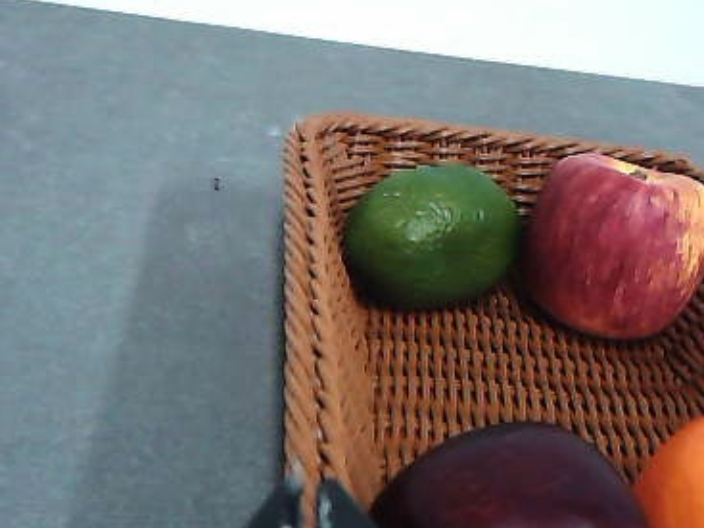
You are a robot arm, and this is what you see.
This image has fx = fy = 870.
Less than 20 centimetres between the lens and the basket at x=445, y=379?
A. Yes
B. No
B
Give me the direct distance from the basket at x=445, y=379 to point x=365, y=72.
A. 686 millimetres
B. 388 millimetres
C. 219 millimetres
B
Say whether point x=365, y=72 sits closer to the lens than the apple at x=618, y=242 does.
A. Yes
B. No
B
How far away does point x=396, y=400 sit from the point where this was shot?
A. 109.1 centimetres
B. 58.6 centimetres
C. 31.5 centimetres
C
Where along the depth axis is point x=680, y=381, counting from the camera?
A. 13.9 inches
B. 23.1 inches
A
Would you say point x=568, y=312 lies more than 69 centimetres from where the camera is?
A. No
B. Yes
A
